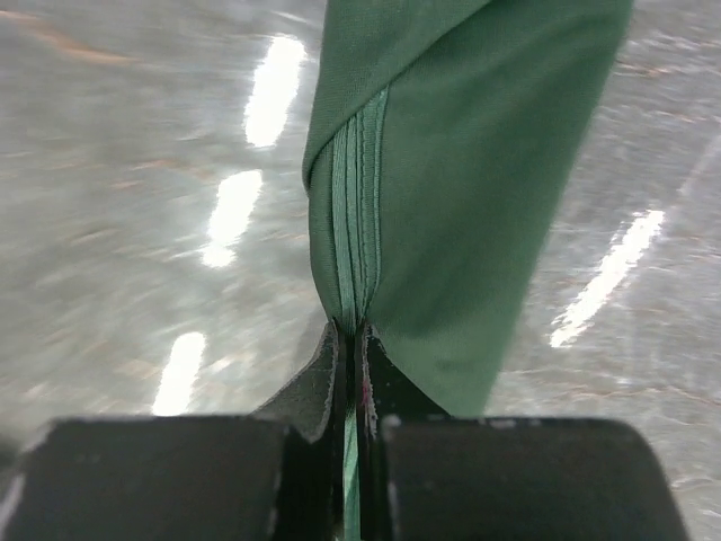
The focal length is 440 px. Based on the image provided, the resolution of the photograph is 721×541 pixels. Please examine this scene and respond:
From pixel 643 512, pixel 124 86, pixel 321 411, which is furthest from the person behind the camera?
pixel 124 86

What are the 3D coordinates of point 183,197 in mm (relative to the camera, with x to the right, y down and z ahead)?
(-64, -27, 160)

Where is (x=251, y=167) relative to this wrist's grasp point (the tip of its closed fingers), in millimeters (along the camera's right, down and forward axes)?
(-35, -57, 5)

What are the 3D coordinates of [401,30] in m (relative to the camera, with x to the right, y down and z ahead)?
(0.012, -0.065, 0.119)

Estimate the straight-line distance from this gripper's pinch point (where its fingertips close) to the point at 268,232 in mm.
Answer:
49

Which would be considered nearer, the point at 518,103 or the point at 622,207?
the point at 518,103

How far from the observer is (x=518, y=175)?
13.1 cm

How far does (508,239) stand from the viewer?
0.138m

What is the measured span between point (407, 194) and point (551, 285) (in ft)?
0.235

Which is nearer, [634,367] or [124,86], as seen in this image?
[124,86]

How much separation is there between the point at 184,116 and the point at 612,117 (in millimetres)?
141

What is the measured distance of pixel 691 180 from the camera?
0.477 feet

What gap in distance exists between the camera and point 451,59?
0.389 feet

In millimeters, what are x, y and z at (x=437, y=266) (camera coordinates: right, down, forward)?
(25, -2, 140)

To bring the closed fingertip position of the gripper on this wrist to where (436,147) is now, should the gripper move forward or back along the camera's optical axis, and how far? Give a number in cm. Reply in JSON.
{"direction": "back", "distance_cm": 2.3}

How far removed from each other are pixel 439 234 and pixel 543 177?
0.035m

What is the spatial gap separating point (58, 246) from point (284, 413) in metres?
0.146

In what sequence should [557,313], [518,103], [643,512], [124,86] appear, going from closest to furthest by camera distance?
[643,512] < [518,103] < [124,86] < [557,313]

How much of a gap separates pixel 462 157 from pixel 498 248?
0.104 feet

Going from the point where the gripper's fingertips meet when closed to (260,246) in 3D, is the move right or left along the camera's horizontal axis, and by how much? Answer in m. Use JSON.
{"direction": "left", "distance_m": 0.035}

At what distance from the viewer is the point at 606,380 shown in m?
0.178

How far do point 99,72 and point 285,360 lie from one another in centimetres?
12.4

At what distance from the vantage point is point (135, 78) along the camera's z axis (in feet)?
0.475

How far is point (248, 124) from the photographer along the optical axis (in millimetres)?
148

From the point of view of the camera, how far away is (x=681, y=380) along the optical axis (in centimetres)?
17.6

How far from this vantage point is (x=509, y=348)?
6.90 inches

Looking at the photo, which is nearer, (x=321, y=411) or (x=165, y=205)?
(x=321, y=411)
